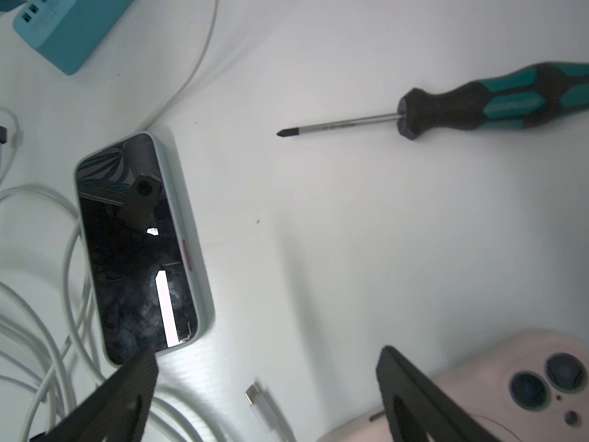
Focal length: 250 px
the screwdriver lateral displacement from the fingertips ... right 0.14 m
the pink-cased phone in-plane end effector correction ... right 0.13 m; down 0.04 m
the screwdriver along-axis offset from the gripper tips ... 0.08 m
